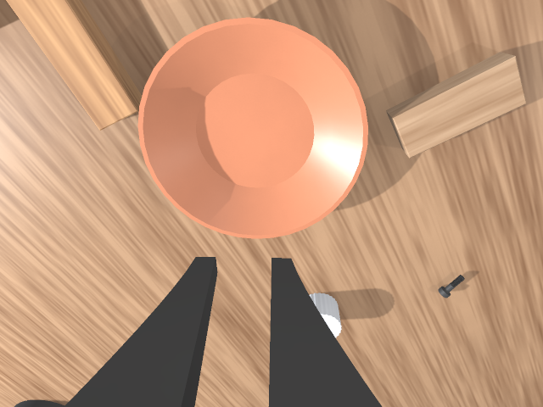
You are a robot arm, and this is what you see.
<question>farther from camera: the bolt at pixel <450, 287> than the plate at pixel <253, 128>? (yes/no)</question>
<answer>yes</answer>
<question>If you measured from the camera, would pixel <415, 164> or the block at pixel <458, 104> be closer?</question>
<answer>the block at pixel <458, 104></answer>
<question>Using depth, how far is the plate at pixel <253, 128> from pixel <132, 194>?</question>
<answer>about 10.7 centimetres</answer>
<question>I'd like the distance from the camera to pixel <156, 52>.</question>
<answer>about 21.9 centimetres</answer>
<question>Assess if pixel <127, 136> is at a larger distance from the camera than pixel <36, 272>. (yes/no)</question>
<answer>no</answer>
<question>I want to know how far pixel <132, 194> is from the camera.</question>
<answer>about 27.0 centimetres</answer>
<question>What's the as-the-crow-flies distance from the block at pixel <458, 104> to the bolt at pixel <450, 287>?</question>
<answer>about 15.7 centimetres</answer>
